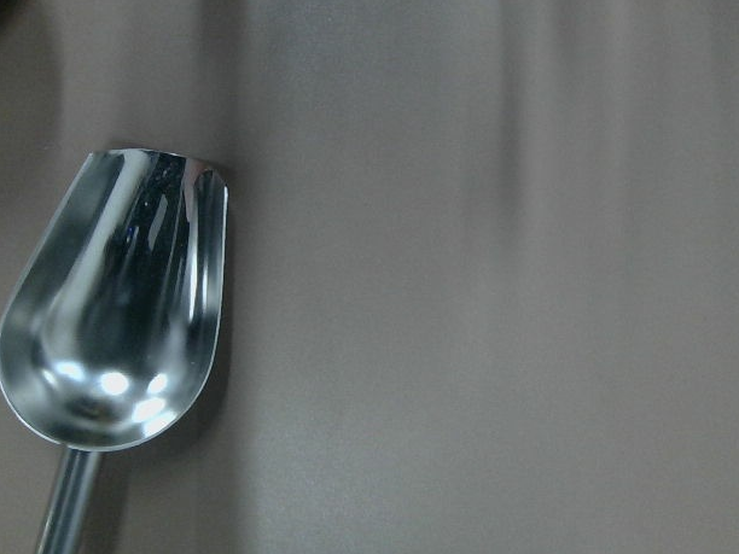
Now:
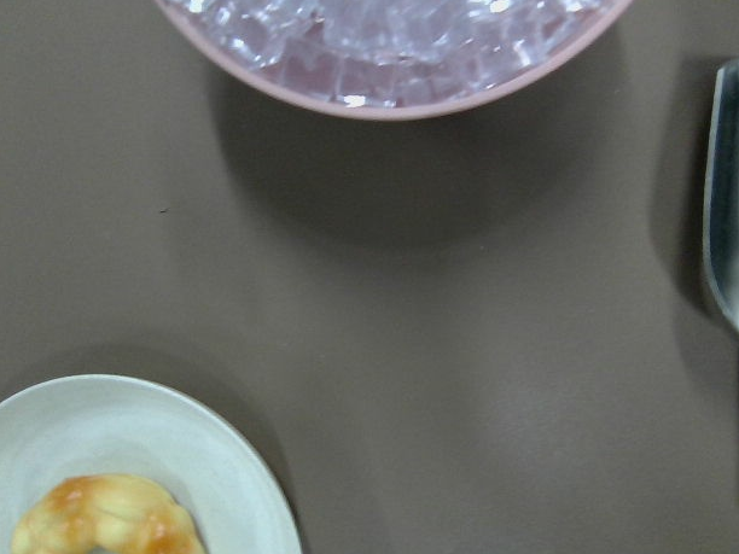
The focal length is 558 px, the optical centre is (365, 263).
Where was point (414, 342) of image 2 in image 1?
out of view
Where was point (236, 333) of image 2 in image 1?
out of view
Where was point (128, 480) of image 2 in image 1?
out of view
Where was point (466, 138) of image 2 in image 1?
out of view
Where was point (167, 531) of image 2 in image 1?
out of view
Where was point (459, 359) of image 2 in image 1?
out of view
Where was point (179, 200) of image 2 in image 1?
out of view
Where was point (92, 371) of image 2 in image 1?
out of view
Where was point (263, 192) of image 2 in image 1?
out of view
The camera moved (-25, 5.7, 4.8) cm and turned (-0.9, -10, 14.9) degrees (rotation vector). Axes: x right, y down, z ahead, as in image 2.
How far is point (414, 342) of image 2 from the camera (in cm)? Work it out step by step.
Same point in image 1: out of view, so can't triangulate
Depth ≈ 28.7 cm
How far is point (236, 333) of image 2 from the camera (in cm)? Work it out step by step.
Same point in image 1: out of view, so can't triangulate
Depth ≈ 29.6 cm
